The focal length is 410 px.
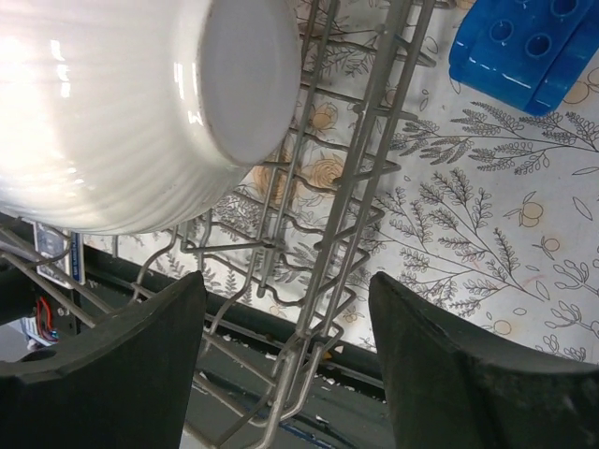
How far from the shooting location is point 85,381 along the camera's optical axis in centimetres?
6.1

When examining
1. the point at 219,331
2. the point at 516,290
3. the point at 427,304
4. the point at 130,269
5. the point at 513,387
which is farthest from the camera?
the point at 130,269

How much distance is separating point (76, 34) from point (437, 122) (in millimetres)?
195

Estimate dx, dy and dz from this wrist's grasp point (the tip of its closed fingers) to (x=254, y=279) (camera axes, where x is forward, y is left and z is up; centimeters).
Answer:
(16.7, 3.1, -2.3)

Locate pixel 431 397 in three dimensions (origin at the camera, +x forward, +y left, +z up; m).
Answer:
(0.083, -0.027, -0.036)

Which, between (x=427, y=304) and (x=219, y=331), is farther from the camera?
(x=219, y=331)

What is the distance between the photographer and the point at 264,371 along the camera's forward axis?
33.3 centimetres

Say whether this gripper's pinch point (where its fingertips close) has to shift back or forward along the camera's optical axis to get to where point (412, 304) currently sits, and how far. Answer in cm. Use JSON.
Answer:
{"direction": "back", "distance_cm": 4.4}

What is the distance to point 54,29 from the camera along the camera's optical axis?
8.1 cm

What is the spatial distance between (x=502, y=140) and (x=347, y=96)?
8.9cm

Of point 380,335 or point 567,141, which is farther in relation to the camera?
point 567,141

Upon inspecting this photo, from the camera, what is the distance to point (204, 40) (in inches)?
3.58

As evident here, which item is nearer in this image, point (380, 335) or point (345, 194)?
point (380, 335)

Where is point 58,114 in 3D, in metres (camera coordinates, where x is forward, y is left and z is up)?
(0.088, 0.054, 0.024)

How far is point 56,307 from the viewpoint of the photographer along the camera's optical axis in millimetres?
471

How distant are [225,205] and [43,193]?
22.1 cm

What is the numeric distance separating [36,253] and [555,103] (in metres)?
0.483

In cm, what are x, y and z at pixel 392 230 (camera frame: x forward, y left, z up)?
(25.7, -5.8, -0.4)

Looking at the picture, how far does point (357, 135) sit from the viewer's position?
15.7 cm

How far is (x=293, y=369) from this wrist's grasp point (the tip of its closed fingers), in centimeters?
6.9

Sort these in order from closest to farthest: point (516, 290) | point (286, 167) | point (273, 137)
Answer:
point (273, 137) → point (516, 290) → point (286, 167)

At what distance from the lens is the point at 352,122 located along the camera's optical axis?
0.836 ft

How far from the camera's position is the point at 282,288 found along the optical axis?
0.307 meters

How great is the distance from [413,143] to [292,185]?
0.087 meters

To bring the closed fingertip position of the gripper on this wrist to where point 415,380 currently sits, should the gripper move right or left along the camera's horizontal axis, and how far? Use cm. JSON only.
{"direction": "right", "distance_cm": 3.2}

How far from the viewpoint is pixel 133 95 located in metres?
0.090

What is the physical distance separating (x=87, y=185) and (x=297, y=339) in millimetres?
127
